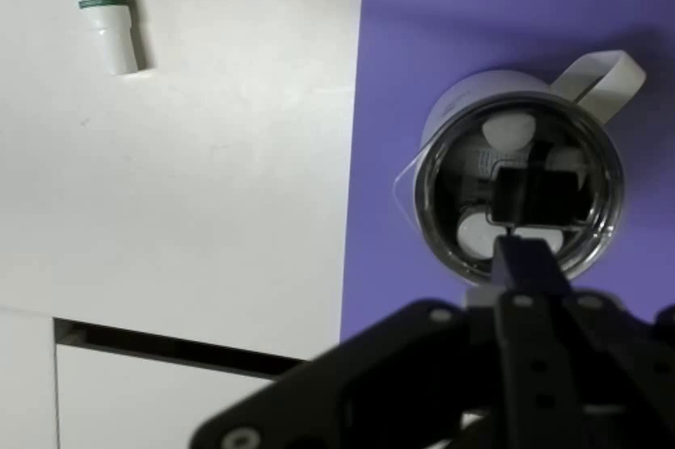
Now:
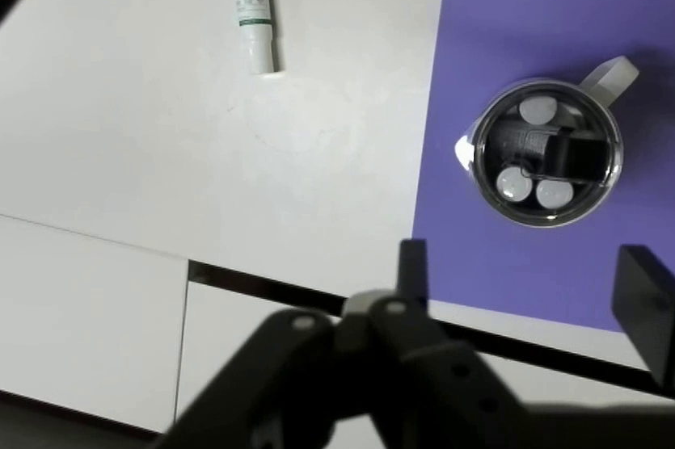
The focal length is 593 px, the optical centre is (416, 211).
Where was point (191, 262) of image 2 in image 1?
[57, 321]
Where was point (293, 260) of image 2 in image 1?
[192, 312]
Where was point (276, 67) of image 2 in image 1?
[142, 63]
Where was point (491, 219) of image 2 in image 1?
hidden
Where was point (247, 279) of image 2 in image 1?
[134, 337]
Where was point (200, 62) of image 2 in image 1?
[34, 59]
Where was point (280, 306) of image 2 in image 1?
[180, 369]
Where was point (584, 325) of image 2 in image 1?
hidden
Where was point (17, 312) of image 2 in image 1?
out of view
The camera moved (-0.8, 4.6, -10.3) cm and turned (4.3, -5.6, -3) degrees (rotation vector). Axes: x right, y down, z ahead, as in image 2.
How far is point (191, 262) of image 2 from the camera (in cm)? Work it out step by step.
Same point in image 1: (57, 321)
Lens distortion: small
With the camera's turn undone = (57, 321) rotated by (-4.3, 5.6, 3) degrees = (121, 344)
Shift in y = 344 - 262 = 82 px
Pixels from centre = 344 - 211 = 133 px
Depth = (focal length · move down - pixels from centre · move ahead) / shift = (593 · 4.6 - 133 · (-10.3)) / 82 = (2727.8 - (-1369.9)) / 82 = 4097.7 / 82 = 50.0 cm
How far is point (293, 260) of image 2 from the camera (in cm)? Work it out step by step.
Same point in image 1: (192, 312)
Lens distortion: small
With the camera's turn undone = (192, 312) rotated by (-4.3, 5.6, 3) degrees = (247, 344)
Shift in y = 344 - 260 = 84 px
Pixels from centre = 344 - 211 = 133 px
Depth = (focal length · move down - pixels from centre · move ahead) / shift = (593 · 4.6 - 133 · (-10.3)) / 84 = (2727.8 - (-1369.9)) / 84 = 4097.7 / 84 = 48.8 cm
